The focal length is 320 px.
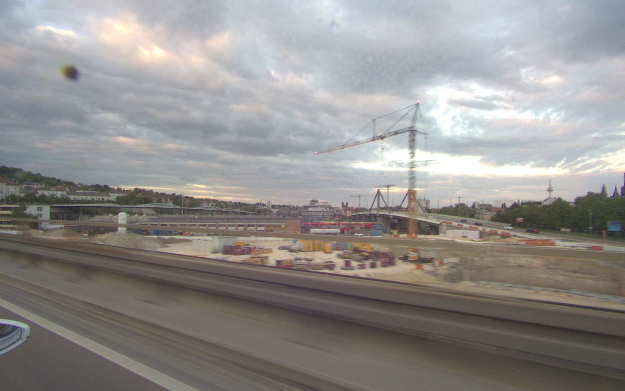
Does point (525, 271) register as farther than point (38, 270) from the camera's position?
Yes

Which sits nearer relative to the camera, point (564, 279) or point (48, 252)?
point (48, 252)

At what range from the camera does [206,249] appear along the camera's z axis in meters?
78.4

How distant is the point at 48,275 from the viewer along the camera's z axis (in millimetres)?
5961

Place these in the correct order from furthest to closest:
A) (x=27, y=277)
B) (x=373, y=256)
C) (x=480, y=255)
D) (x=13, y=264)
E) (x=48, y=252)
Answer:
(x=480, y=255) → (x=373, y=256) → (x=13, y=264) → (x=48, y=252) → (x=27, y=277)

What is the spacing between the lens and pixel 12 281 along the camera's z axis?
19.8ft

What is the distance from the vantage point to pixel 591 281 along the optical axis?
2457 inches

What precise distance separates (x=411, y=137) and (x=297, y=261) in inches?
1671

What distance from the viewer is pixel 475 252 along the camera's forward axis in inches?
3098

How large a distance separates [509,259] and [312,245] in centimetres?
4511

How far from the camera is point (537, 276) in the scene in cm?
6729

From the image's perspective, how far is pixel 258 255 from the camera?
5360 centimetres

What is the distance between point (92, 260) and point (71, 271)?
1.31m

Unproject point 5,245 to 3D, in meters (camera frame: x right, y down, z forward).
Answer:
(-7.44, 1.03, 7.73)

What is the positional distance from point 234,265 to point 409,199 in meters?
43.1

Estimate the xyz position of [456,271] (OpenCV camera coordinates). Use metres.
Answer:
(21.76, 10.15, 48.38)

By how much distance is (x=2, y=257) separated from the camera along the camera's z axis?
26.1 feet

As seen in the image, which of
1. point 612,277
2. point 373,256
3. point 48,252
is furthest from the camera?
point 612,277

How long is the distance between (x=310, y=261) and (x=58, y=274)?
50946 millimetres

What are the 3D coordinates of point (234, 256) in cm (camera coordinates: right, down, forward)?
(-1510, 1023, 6138)

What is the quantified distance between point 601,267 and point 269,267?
66.2 m

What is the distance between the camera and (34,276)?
19.1 ft
